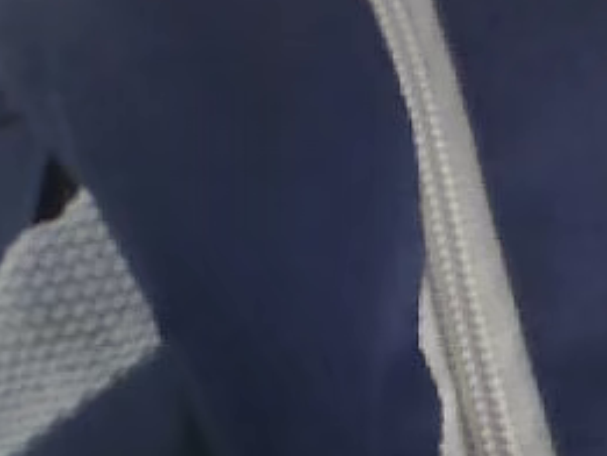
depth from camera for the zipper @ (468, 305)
12.5 cm
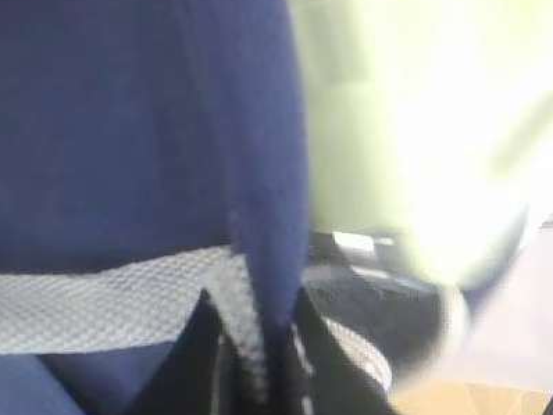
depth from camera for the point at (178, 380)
8.7 cm
